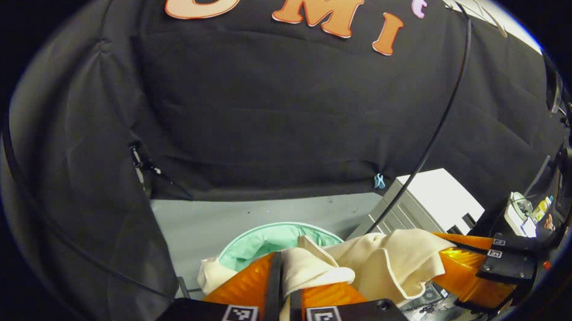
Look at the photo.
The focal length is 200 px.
Which would the camera see as farther away: pixel <277, 139> or the grey floor at <241, 214>?
the grey floor at <241, 214>
does pixel <241, 193> sit closer to the lens than pixel <380, 74> does
Nope.
what is distance of pixel <274, 215> to the camera
Its depth is about 109.8 cm.
Please estimate how far pixel <258, 296> lies from the grey floor at <241, 214>.
That's roughly 105.4 cm.
Depth reading at pixel <188, 55>?
Maybe 55.6 cm.
What's the distance from my viewpoint to pixel <258, 296>?
7.1 cm from the camera.
Any idea how far pixel <380, 74> is from pixel <241, 193>?
That's roughly 104.4 cm.
How far apart are pixel <277, 139> and pixel <274, 215> in real space, point to point?
51.5 cm or so.
